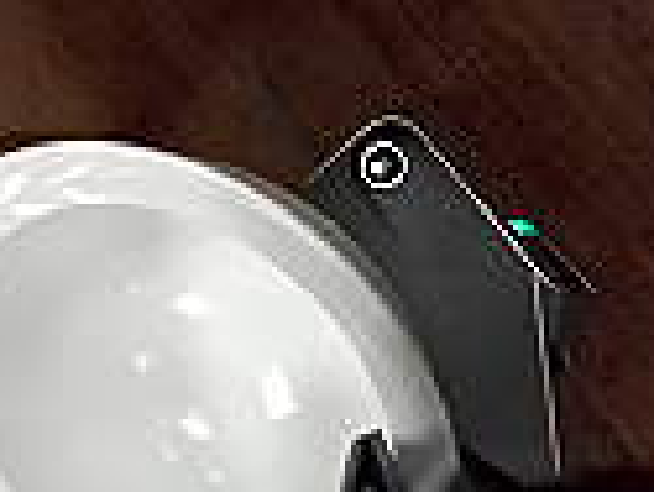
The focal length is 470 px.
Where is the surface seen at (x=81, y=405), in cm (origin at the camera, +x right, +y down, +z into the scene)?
(-8.6, 5.6, 16.6)

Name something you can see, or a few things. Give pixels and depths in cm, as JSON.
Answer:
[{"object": "white bowl", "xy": [143, 327], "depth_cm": 16.3}]

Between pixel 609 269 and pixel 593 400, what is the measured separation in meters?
0.226

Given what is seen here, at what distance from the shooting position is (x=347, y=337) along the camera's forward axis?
129mm

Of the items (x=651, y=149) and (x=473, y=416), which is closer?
(x=473, y=416)

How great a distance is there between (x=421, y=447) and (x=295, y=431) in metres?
0.048

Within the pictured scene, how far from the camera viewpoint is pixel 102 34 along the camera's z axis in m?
1.043

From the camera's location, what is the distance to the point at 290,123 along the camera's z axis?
35.05 inches

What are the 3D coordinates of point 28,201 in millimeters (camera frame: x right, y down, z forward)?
(-86, -13, 137)

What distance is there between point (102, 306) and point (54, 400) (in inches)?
1.47

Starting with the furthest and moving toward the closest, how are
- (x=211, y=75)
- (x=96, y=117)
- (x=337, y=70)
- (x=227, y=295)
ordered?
(x=96, y=117) → (x=211, y=75) → (x=337, y=70) → (x=227, y=295)

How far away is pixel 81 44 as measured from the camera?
107.7 cm

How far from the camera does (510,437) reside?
50.6cm

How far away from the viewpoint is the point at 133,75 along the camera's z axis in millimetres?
1028

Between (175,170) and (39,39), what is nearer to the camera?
(175,170)

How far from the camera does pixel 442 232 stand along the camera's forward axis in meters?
0.511

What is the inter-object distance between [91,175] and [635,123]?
29.58 inches

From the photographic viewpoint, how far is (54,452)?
0.538 ft
